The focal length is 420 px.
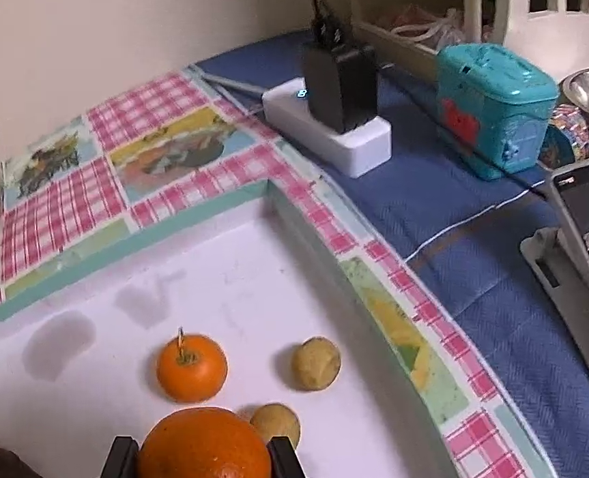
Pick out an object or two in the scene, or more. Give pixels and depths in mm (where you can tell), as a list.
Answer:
- large orange (205, 475): 82 mm
- stand (572, 310)
- power strip (354, 148): 296 mm

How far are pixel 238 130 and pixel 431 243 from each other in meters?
0.19

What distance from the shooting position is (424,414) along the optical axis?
164 millimetres

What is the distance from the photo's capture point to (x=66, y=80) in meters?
0.42

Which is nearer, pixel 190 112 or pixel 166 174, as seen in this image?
pixel 166 174

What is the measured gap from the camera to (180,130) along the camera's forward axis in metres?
0.38

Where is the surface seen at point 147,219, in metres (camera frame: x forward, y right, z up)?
(0.291, -0.105, 0.016)

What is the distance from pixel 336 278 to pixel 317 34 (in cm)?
16.8

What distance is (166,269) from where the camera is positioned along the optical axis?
0.26 metres

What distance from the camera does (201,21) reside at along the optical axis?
18.51 inches

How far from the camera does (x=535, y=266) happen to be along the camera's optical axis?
0.791 ft

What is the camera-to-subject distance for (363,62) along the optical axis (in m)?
0.27

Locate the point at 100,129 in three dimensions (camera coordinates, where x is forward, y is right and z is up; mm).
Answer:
(417, -203, 131)

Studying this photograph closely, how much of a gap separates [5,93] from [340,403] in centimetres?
48.0

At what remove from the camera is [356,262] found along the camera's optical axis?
0.26 metres

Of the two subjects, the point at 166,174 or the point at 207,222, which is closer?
the point at 207,222

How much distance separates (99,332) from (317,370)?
14.0 cm

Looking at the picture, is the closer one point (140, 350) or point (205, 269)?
point (140, 350)
